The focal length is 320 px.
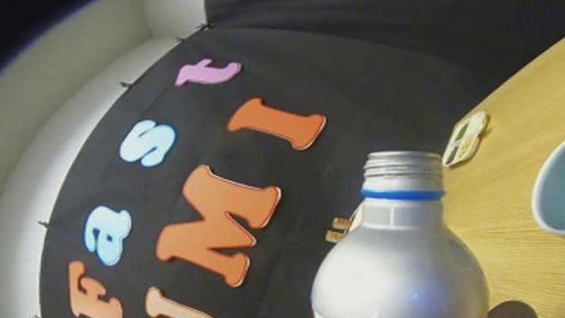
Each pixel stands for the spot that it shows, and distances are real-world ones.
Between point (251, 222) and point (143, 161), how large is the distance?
0.357 meters

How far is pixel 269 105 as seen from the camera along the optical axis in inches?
31.10

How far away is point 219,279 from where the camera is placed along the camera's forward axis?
27.48 inches

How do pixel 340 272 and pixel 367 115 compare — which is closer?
pixel 340 272

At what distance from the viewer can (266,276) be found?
2.257 ft

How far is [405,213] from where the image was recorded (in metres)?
0.088

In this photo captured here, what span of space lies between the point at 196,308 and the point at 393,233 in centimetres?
74.8

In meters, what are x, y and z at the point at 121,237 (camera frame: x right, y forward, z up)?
(-0.440, 0.757, -0.190)

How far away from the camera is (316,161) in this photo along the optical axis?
739 millimetres

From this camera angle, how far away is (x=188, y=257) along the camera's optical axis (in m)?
0.719

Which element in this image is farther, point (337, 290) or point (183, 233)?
point (183, 233)

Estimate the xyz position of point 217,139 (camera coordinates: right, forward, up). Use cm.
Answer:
(-16.0, 78.2, 6.1)

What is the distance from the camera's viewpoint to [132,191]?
2.571ft

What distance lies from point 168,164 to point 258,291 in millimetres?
417

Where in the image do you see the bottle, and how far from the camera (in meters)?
(399, 302), 0.073 meters

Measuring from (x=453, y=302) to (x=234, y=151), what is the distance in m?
0.720

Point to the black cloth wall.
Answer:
[378, 28]

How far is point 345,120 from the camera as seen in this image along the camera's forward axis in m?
0.753
